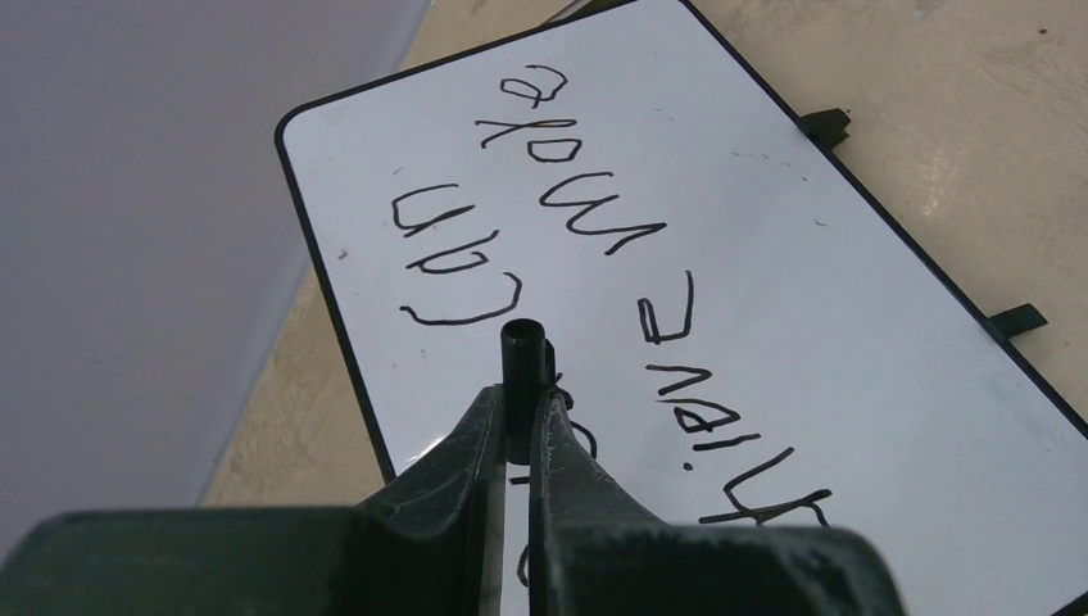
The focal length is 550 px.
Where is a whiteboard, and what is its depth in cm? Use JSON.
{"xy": [576, 180], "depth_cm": 32.1}
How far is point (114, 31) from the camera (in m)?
0.429
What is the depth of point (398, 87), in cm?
35.7
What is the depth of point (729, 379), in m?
0.264
